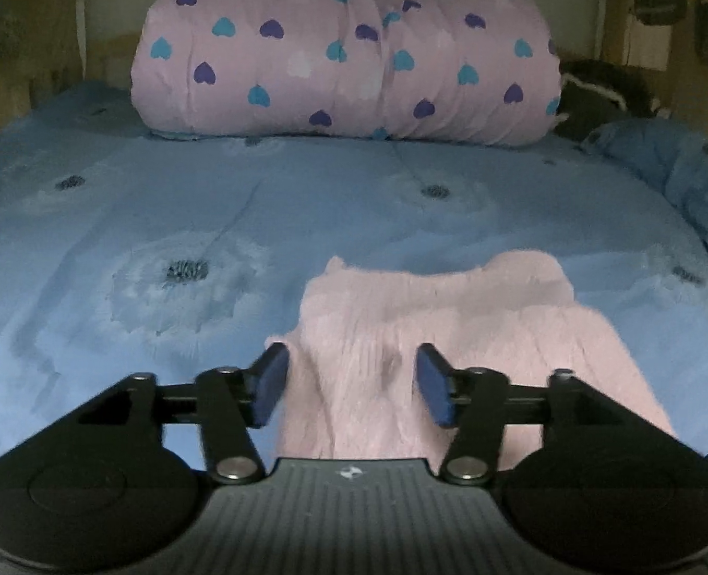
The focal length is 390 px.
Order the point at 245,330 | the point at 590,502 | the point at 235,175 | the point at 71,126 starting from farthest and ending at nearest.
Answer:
the point at 71,126
the point at 235,175
the point at 245,330
the point at 590,502

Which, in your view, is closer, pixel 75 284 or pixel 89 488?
pixel 89 488

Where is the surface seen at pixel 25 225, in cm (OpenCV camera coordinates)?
(-45.6, -7.7, 39.5)

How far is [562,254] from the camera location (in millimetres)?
408

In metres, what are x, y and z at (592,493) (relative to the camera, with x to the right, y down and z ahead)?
(0.039, 0.035, 0.049)

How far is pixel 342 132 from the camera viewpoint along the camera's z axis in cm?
69.6

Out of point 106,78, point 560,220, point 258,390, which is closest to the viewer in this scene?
point 258,390

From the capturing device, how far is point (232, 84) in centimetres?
59.5

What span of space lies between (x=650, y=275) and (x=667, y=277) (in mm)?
32

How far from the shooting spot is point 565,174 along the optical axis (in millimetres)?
661

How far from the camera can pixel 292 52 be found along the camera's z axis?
1.896ft

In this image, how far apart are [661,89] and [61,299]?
147.8 centimetres

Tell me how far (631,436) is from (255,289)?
30.7 cm

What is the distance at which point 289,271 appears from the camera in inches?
14.07

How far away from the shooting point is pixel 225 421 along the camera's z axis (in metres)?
0.079

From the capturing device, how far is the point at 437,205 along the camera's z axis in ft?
1.659

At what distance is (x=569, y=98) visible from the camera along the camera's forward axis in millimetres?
917

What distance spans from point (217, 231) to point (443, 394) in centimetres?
36.0

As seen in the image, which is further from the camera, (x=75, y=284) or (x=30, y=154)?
(x=30, y=154)

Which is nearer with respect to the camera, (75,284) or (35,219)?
(75,284)

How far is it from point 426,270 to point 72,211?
1.546 ft

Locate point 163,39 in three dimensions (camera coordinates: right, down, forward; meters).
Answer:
(-0.348, -0.440, 0.539)

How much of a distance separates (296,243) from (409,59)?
0.434 metres
